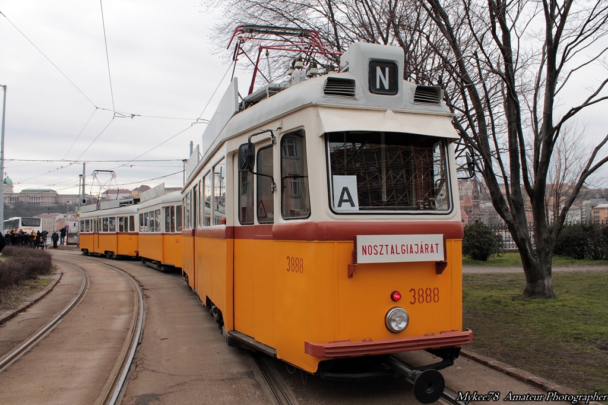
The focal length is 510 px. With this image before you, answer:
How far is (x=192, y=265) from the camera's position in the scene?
10.9 metres

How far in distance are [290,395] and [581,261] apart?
54.3 ft

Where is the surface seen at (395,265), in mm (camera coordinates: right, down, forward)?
(834, 569, 4668)

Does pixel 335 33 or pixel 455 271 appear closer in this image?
pixel 455 271

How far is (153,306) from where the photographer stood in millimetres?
10773

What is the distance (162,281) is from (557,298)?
10.7 metres

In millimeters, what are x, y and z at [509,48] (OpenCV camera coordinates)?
(3629, -2715, 9086)

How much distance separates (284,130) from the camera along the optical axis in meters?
5.04

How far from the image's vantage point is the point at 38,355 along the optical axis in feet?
22.2

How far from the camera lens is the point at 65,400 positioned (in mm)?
5059

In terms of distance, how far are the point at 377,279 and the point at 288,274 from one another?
845mm

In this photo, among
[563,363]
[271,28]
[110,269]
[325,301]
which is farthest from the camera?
[110,269]

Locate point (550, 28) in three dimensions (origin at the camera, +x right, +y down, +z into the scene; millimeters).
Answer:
(4121, -2908, 8602)

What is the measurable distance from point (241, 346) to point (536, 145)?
21.9 ft

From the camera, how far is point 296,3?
12844 mm

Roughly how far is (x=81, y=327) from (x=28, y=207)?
202 ft

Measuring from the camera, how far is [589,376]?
5262 millimetres

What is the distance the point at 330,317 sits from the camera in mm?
4457

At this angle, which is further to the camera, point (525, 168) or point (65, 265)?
point (65, 265)

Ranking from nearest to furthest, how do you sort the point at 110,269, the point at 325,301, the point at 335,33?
the point at 325,301 → the point at 335,33 → the point at 110,269

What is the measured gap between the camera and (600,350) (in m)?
6.22

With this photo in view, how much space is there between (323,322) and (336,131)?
168 centimetres

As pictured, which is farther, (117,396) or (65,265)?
(65,265)
